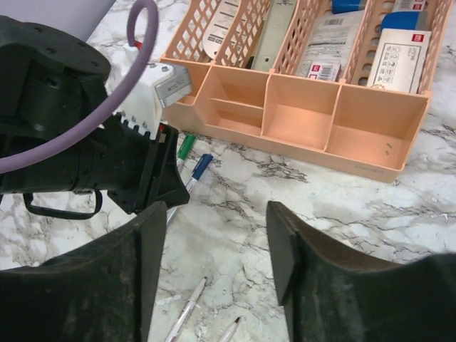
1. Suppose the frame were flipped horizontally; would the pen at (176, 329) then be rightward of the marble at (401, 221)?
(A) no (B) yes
(B)
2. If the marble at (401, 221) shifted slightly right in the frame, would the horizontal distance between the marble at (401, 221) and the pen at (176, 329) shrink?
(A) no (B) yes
(A)
